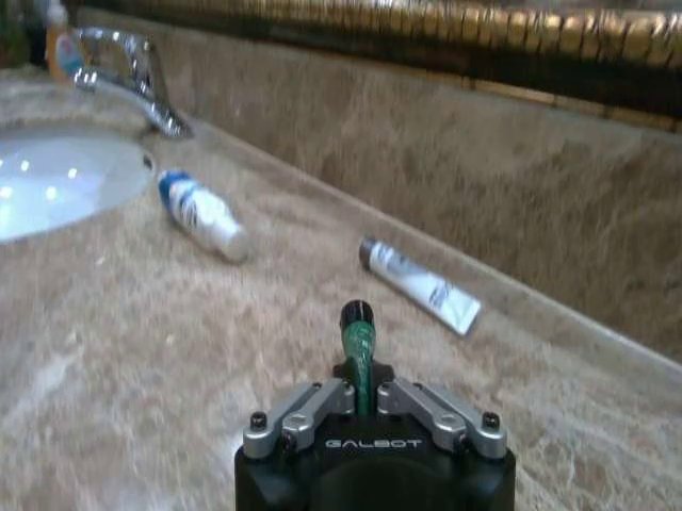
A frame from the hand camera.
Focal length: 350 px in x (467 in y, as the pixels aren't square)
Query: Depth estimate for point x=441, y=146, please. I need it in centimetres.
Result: 34.7 centimetres
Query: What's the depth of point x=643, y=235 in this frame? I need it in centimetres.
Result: 24.9 centimetres
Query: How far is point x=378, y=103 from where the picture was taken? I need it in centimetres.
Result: 39.0 centimetres
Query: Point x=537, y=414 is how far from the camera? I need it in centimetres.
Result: 22.2 centimetres
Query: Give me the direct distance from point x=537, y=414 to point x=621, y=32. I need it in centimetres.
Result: 19.9 centimetres
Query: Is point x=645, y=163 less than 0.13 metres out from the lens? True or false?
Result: false
